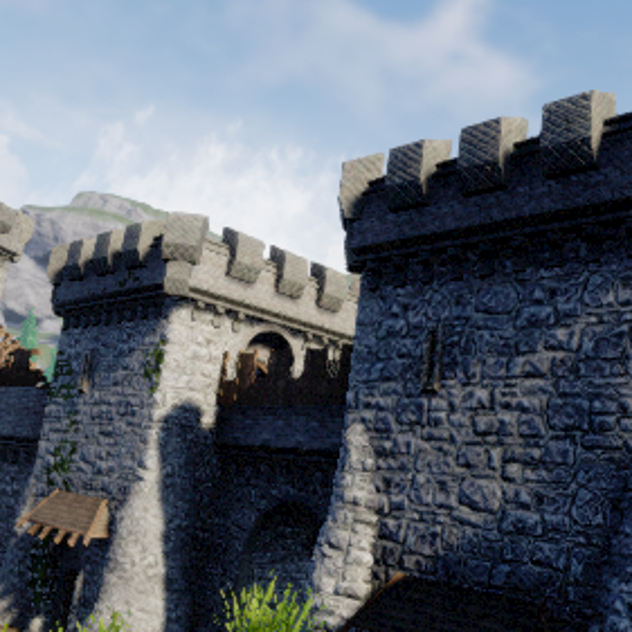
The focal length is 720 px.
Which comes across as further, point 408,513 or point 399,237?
point 399,237

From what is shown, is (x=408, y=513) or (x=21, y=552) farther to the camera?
(x=21, y=552)

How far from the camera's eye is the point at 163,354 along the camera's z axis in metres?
29.4

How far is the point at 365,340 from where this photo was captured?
21270 millimetres

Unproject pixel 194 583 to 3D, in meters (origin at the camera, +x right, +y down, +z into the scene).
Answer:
(-4.63, 10.62, 29.08)

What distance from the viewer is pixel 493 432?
56.6 ft

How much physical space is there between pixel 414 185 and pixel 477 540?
9644 mm

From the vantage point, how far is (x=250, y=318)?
31954mm

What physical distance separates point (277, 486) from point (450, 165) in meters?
14.1

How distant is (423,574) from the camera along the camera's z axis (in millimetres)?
17768

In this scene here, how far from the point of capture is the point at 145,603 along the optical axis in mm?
26994

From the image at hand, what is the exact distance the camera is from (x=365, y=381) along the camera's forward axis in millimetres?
20876

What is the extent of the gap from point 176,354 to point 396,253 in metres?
12.2

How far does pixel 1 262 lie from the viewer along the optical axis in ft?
178

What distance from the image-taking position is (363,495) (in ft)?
64.5

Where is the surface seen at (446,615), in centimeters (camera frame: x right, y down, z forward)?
(310, 701, 1638)

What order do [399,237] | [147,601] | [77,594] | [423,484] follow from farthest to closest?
[77,594], [147,601], [399,237], [423,484]

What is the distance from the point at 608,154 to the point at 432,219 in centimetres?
518

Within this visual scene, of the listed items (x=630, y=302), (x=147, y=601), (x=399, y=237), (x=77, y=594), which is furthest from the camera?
(x=77, y=594)

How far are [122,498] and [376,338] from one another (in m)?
13.7

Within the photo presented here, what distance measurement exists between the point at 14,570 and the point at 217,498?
10.4 metres

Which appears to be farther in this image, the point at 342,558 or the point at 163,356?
the point at 163,356

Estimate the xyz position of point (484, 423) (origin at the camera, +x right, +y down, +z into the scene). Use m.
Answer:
(4.27, 2.70, 17.49)
